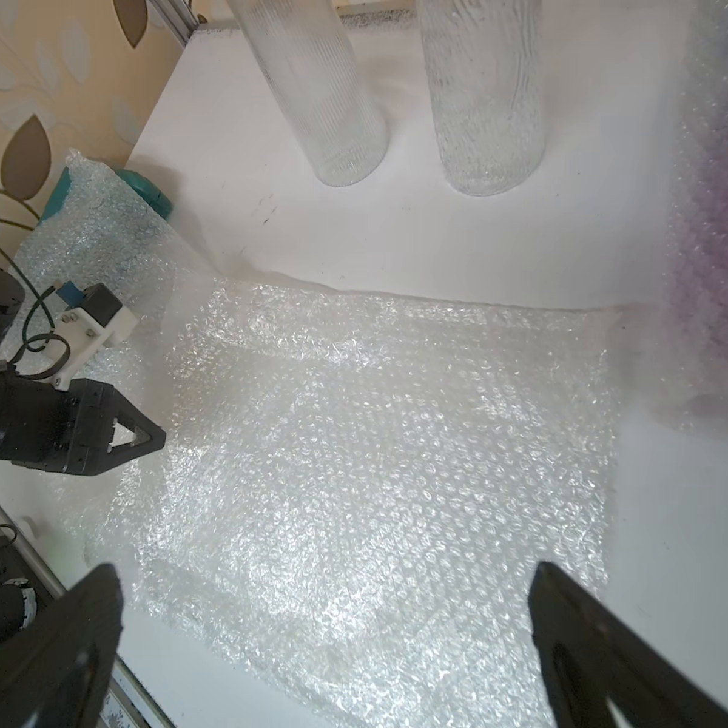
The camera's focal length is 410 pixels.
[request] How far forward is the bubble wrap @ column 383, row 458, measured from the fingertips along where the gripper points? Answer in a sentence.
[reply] The along-axis distance from the fingertips to the bubble wrap @ column 383, row 458 works out to 7.6 in.
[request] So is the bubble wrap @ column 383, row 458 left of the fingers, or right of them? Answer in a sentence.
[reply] From the hand's current position, the bubble wrap @ column 383, row 458 is to the right.
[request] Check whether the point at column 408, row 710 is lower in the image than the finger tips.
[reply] Yes.
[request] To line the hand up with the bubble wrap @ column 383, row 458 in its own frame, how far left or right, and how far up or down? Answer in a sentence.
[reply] The sideways and vertical offset from the gripper's axis to the bubble wrap @ column 383, row 458 is 2.1 in right and 4.8 in down.
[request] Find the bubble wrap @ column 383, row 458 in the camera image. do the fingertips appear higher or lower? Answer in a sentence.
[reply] The fingertips are lower in the camera image.
